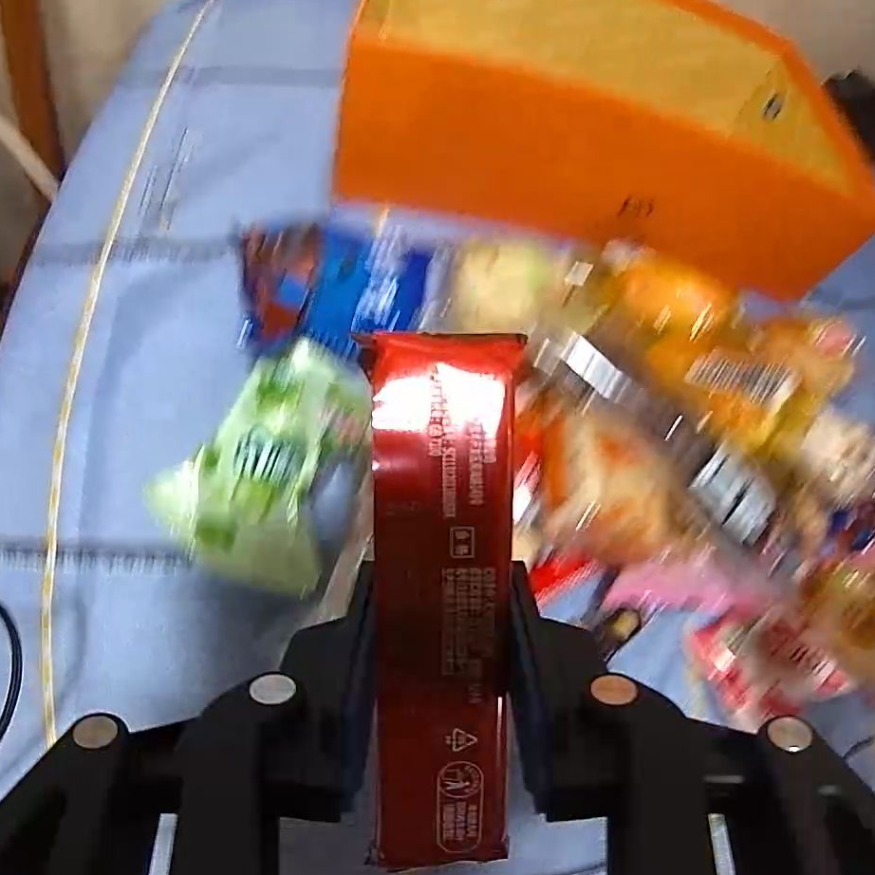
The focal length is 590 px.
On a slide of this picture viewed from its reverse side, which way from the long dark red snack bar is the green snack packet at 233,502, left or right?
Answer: right
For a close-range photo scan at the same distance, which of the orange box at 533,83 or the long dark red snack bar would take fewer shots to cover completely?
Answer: the long dark red snack bar
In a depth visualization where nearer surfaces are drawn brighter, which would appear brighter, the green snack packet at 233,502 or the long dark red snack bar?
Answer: the long dark red snack bar
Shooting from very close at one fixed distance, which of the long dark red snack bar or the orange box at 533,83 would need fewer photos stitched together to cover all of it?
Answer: the long dark red snack bar
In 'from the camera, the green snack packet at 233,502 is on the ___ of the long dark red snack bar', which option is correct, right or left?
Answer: left
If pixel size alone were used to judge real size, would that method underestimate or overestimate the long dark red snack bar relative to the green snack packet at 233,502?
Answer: overestimate
